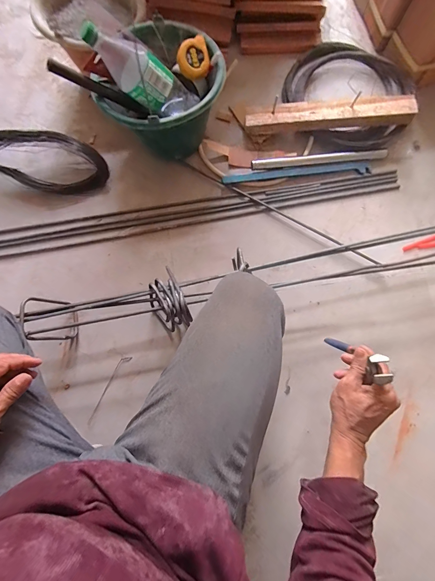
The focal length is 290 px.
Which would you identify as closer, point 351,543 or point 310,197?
point 351,543

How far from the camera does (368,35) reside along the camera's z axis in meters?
0.849

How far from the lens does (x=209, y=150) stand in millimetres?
764

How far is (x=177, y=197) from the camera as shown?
2.459 ft

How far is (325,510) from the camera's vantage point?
34.2cm

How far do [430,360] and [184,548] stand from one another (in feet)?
2.113

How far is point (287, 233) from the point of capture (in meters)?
0.725

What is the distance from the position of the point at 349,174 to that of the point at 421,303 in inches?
14.42

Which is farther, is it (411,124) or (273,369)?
(411,124)

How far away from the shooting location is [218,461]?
36.1 cm

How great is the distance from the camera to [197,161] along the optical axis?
770 millimetres

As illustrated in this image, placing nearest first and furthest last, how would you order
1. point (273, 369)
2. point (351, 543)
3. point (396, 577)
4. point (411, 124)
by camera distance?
1. point (351, 543)
2. point (273, 369)
3. point (396, 577)
4. point (411, 124)

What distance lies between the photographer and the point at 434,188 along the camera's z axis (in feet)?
2.444

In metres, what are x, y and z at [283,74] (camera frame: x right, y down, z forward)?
(0.184, -0.603, 0.818)

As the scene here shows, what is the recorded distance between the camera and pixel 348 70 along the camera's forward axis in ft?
2.722

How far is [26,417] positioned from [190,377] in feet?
0.781

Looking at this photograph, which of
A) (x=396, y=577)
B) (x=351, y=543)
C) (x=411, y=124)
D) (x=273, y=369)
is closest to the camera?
(x=351, y=543)

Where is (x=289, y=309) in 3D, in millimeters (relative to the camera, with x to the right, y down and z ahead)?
(171, 44, 695)

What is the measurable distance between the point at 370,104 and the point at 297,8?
34.5cm

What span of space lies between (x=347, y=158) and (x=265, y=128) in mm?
228

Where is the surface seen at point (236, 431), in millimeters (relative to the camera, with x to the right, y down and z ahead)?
(25, 179, 373)

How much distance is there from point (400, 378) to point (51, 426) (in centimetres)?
69.8

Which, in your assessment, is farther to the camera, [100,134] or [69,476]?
[100,134]
